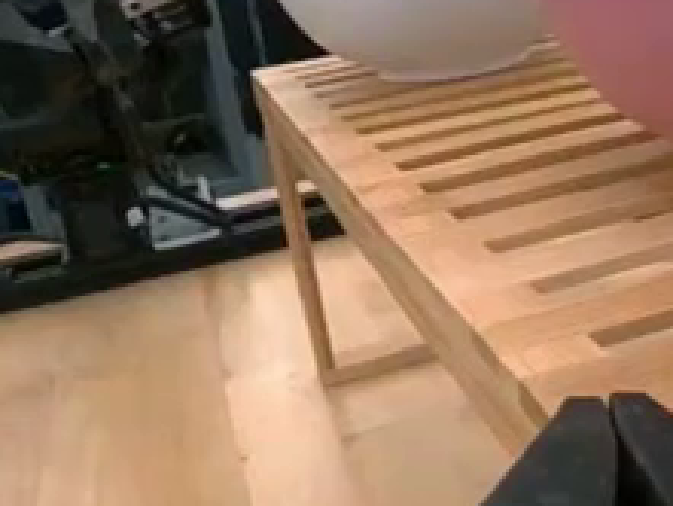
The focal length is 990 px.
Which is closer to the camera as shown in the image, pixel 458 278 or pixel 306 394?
pixel 458 278

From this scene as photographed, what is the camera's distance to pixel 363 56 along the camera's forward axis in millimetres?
385

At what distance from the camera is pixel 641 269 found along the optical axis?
17.5 centimetres

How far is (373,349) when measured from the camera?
0.562 metres

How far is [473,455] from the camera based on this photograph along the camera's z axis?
43.7cm

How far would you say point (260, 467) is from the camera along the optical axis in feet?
1.538

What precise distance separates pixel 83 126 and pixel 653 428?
648 mm

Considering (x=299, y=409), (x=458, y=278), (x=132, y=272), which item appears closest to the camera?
(x=458, y=278)

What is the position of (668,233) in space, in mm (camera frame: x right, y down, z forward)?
(67, -4, 190)

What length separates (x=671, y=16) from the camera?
0.187 m

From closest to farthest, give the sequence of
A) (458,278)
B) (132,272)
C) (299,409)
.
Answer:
(458,278)
(299,409)
(132,272)

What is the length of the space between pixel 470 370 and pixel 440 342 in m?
0.022

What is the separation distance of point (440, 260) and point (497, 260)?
0.013 meters

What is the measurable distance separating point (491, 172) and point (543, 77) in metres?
0.123

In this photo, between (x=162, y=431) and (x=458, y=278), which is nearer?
(x=458, y=278)

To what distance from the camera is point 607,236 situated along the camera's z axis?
0.641 ft

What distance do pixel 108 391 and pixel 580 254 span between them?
1.432ft

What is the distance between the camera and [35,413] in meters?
0.575

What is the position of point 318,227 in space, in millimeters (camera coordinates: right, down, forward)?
(-11, -20, 771)

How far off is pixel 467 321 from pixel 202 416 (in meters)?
0.380

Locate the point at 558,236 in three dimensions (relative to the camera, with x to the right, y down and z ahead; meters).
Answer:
(0.047, -0.003, 0.203)

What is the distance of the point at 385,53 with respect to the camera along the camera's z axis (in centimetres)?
37.6
